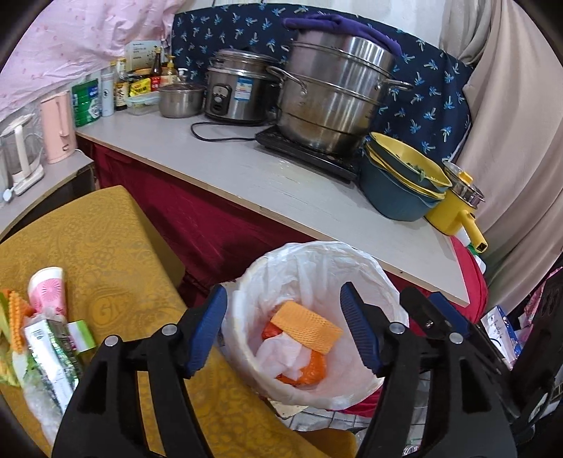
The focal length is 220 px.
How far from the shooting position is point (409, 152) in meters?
0.51

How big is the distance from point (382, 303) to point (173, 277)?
61.5 cm

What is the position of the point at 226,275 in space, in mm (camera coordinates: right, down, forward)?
(-203, 169, 759)

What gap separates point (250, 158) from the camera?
50.2 centimetres

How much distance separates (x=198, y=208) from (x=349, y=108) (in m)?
0.48

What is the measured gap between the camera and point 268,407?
0.608 ft

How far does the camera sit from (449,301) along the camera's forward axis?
335mm

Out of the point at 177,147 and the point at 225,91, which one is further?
the point at 225,91

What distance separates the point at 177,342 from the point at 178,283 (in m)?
0.70

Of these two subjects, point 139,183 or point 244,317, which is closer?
point 244,317

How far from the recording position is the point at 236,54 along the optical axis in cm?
49.7

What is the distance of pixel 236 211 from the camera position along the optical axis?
0.56 metres

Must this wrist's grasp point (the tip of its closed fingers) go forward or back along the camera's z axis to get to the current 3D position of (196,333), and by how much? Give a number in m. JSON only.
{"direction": "back", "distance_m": 0.055}

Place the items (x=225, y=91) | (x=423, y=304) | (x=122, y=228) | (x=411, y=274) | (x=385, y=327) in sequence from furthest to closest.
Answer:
(x=225, y=91) → (x=411, y=274) → (x=122, y=228) → (x=423, y=304) → (x=385, y=327)

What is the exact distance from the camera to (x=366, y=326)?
0.262 feet

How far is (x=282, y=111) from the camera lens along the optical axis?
1.613 ft

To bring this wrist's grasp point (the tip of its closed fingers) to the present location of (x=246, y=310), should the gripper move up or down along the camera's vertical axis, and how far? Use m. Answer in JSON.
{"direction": "down", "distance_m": 0.068}

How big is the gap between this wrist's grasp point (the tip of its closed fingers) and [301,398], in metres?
0.15

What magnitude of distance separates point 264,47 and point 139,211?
30.60 inches

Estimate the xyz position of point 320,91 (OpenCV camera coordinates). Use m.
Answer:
(0.084, -0.302, 0.404)

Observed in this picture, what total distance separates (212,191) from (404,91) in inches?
30.50

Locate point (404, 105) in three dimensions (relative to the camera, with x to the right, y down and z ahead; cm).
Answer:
(45.7, -46.1, 62.2)

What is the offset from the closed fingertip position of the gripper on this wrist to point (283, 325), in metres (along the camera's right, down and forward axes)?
(0.003, 0.151, 0.258)

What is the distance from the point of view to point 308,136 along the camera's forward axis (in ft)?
1.62

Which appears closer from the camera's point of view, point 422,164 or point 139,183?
point 422,164

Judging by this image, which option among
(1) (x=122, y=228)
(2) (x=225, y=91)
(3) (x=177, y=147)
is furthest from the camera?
(2) (x=225, y=91)

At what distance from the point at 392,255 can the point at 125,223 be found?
1.594 ft
